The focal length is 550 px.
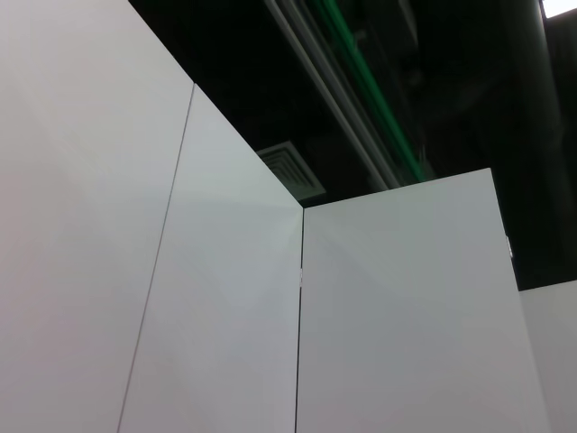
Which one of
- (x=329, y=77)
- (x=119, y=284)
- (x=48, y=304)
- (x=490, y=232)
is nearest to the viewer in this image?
(x=48, y=304)

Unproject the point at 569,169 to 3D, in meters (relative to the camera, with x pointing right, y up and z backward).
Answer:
(2.056, 0.360, -3.977)

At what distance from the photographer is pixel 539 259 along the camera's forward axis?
4944mm

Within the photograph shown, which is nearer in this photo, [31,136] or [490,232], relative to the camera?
[31,136]

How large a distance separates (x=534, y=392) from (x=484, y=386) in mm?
73

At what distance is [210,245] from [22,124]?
0.355 meters

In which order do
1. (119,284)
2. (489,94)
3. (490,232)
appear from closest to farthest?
(119,284) < (490,232) < (489,94)

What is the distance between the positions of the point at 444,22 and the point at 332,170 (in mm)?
1209

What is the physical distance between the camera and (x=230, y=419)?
79.5cm

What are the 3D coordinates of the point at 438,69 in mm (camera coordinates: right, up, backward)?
(935, 901, -3311)

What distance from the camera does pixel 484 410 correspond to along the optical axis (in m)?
0.872

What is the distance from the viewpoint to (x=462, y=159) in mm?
3961

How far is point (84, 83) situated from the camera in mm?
712

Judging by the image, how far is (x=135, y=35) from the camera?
0.854m

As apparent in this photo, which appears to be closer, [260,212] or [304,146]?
[260,212]

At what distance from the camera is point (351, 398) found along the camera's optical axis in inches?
38.01

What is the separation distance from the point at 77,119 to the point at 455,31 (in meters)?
2.858

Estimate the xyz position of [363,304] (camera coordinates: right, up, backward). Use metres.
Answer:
(0.158, -0.166, -1.069)

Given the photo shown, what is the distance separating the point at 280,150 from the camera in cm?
370.5

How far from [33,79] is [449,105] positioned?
3.255 metres

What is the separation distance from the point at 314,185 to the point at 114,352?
341.2 cm

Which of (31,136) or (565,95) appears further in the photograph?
(565,95)

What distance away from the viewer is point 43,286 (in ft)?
1.849
